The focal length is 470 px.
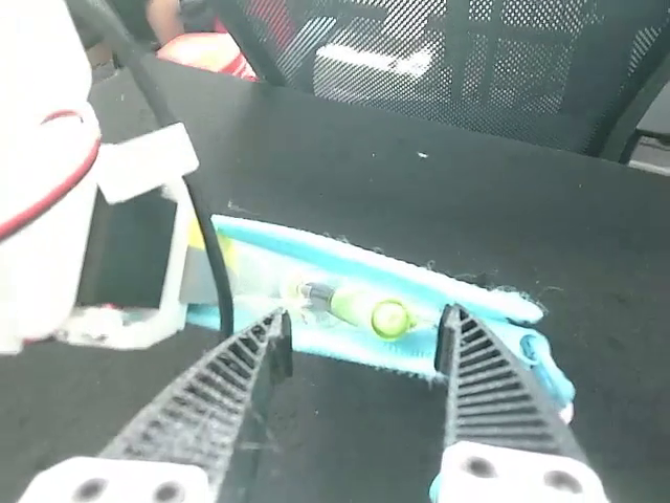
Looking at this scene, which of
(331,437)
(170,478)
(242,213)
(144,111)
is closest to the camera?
(170,478)

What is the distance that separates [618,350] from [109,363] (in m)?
0.32

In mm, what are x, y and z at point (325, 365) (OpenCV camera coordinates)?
(-12, 71, 294)

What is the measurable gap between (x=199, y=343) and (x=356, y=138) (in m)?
0.23

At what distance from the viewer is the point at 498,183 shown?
14.54 inches

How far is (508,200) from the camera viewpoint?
1.171ft

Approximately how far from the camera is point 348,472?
25.6 cm

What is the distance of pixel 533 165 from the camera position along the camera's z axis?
1.237ft

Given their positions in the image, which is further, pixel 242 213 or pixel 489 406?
pixel 242 213

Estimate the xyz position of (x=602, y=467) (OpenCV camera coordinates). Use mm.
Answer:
(131, 110, 240)

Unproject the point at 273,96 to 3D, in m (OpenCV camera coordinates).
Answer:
(-0.074, -0.162, 0.493)

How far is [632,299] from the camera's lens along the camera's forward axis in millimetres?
293

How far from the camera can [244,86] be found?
0.51 meters

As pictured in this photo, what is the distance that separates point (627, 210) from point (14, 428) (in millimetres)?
435

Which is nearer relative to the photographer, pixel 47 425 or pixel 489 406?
pixel 489 406

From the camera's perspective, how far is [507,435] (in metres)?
0.09

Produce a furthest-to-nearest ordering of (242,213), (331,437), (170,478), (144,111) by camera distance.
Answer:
(144,111) → (242,213) → (331,437) → (170,478)

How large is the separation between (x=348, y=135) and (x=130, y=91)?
299 millimetres

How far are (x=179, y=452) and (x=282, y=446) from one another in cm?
20.0

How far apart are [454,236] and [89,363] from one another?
0.27 m

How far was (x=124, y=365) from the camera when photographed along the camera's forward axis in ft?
1.03

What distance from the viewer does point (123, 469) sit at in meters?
0.07

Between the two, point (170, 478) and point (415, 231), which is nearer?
point (170, 478)
